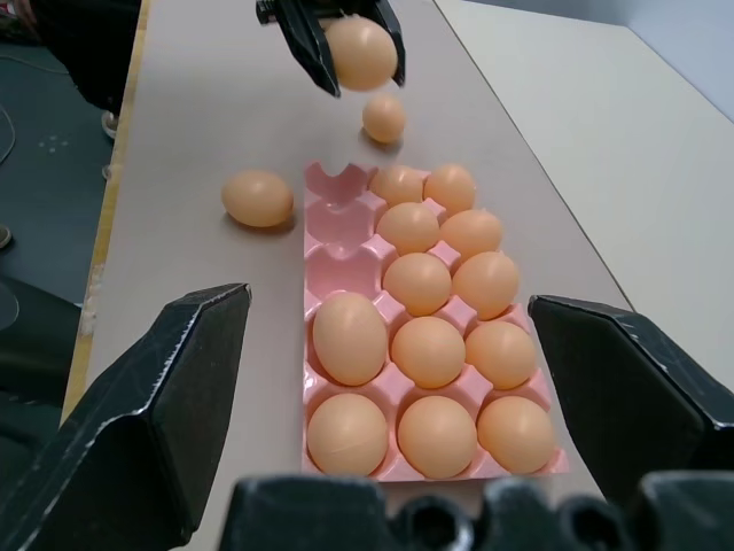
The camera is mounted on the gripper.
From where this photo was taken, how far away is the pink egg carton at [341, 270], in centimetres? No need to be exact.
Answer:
~29 cm.
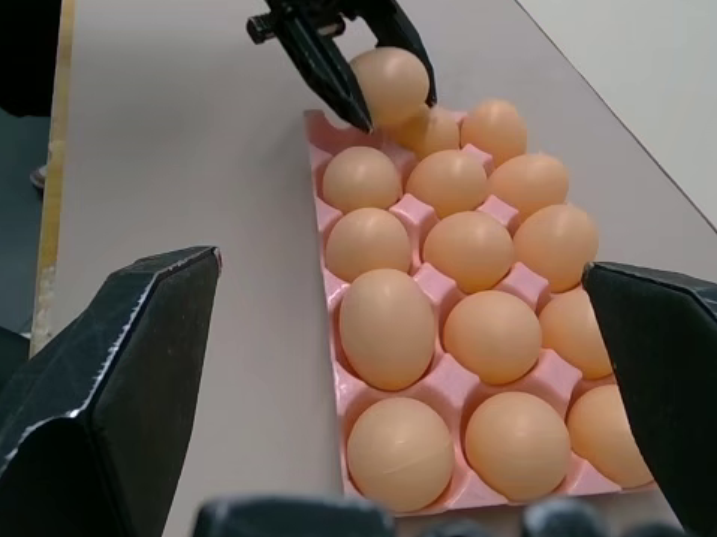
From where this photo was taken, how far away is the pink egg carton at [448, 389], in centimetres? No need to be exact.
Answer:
~23 cm.
